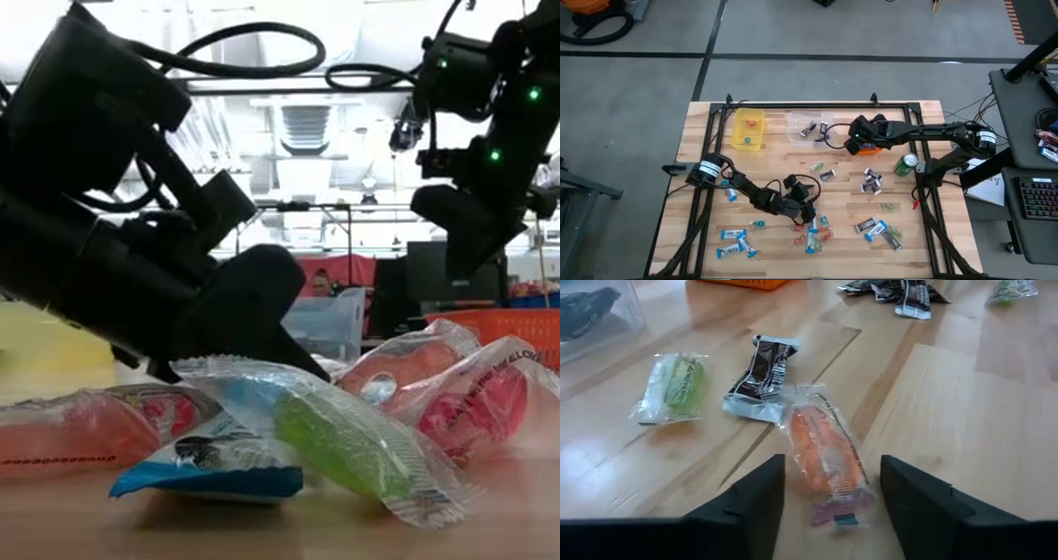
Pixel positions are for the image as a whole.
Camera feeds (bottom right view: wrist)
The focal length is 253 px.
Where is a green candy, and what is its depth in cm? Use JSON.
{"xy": [677, 385], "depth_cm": 14.1}
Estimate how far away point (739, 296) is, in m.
0.261
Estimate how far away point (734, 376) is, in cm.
16.2
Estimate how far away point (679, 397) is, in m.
0.136
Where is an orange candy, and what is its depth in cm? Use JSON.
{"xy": [821, 455], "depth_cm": 10.3}
